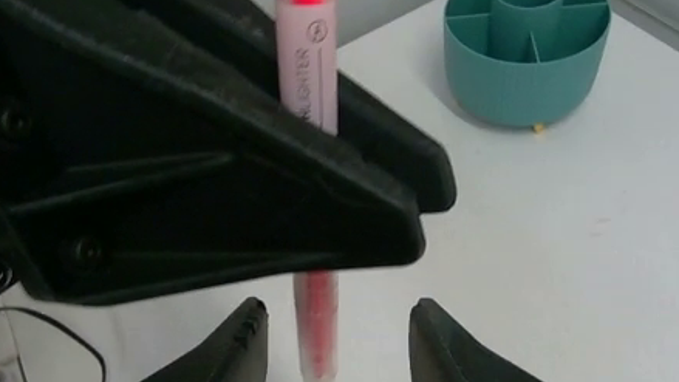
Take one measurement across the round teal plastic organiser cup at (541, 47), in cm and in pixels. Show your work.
Physical size ≈ 13.6 cm
Edges: (444, 47), (603, 47)
Size in pixels = 603 - 444 = 159 px
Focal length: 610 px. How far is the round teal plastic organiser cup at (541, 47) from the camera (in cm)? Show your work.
Depth = focal length * physical size / size in pixels = 610 * 13.6 / 159 = 52.2 cm
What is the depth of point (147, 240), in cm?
12.8
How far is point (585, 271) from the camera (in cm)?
49.4
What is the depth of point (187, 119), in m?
0.108
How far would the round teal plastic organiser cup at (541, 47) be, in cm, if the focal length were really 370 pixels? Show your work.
Depth = focal length * physical size / size in pixels = 370 * 13.6 / 159 = 31.6 cm
